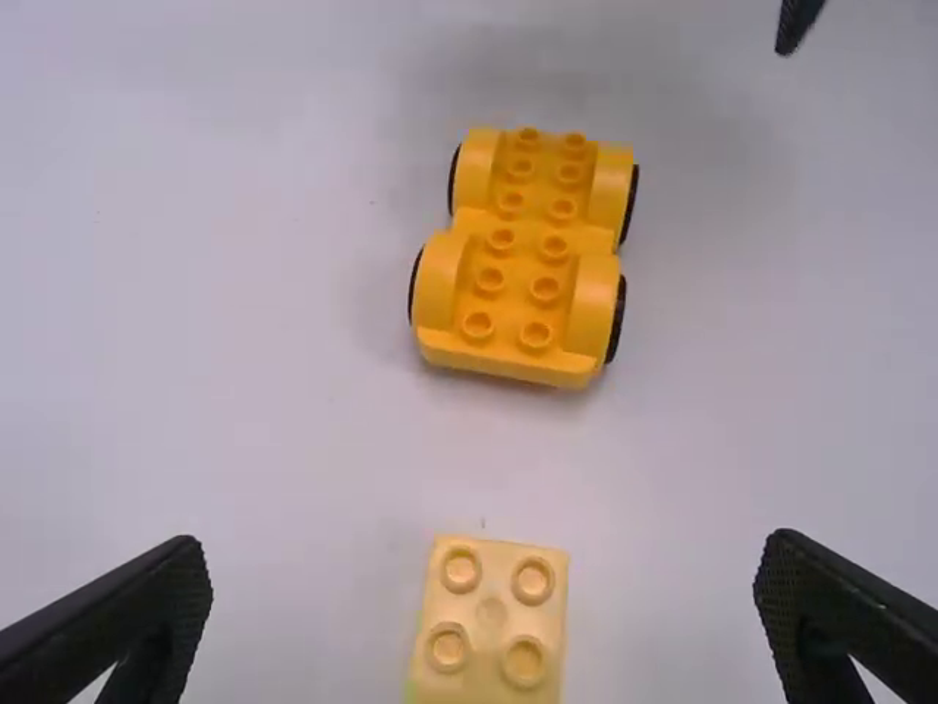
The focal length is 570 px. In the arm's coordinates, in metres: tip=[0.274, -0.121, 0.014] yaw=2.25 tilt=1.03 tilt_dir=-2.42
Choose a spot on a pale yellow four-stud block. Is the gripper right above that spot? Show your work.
Pale yellow four-stud block: at (490, 624)
Where the gripper would land: (497, 603)
Gap right in the image: about -0.002 m
Gap up in the image: about -0.004 m
Image right, in the arm's axes = (cos(yaw), sin(yaw)) = (cos(2.25), sin(2.25)) = (-0.628, 0.778)
Image up, in the arm's axes = (-sin(yaw), cos(yaw)) = (-0.778, -0.628)
Move = gap right * image right + gap up * image up = -0.002 * (-0.628, 0.778) + (-0.004) * (-0.778, -0.628) = (0.004, 0.001) m
Target = tip + move = (0.274, -0.121) + (0.004, 0.001) = (0.278, -0.120) m
Distance to move = sqrt(0.004^2 + 0.001^2) = 0.004 m
Lined up (within 0.02 m)? 0.004 < 0.02, so yes
